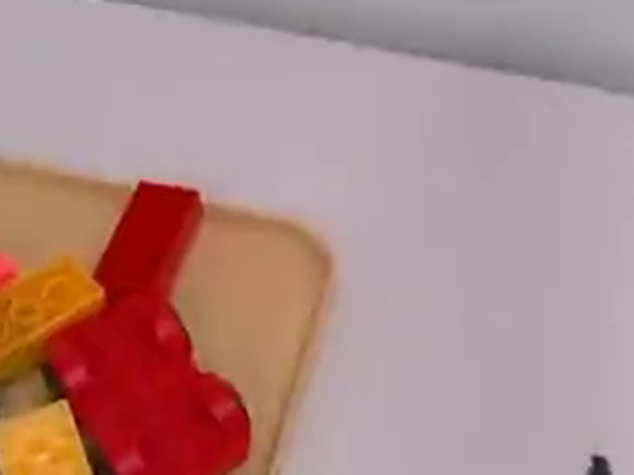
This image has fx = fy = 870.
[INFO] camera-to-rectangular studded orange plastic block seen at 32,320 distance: 15.2 inches
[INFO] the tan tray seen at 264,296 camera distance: 16.8 inches
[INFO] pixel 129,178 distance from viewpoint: 18.8 inches
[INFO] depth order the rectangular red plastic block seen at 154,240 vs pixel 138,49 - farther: Pixel 138,49
